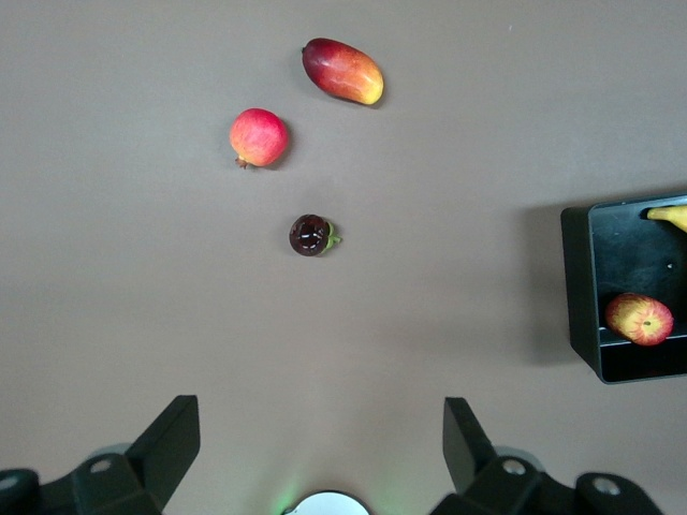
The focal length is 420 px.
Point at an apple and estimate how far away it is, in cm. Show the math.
Position in the image: (640, 319)
Opposite edges: (628, 340), (650, 297)
Size in the image = sqrt((650 - 628)^2 + (340 - 297)^2) = 48 px
True size ≈ 6.3 cm
Distance = focal length * true size / size in the image = 420 * 6.3 / 48 = 55.1 cm
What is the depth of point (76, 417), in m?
0.723
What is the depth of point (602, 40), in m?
0.575
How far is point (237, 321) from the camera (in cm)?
67.6
